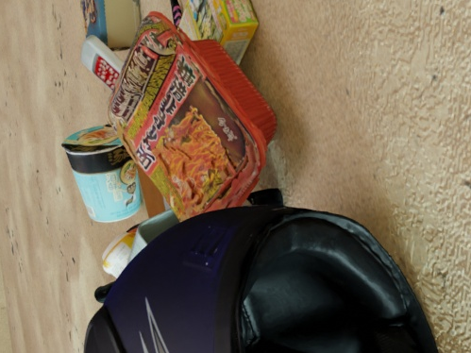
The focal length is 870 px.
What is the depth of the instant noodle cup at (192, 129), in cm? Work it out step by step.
Opposite edges: (136, 36), (252, 192)
Real size ≈ 18.6 cm
Size in pixels = √((252 - 136)² + (192 - 36)²) = 194 px
Distance = focal length × real size / size in pixels = 870 × 18.6 / 194 = 83.4 cm
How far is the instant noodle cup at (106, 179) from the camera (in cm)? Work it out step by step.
Opposite edges: (88, 128), (123, 220)
Real size ≈ 14.3 cm
Size in pixels = √((123 - 88)² + (220 - 128)²) = 98 px
Distance = focal length × real size / size in pixels = 870 × 14.3 / 98 = 126.9 cm
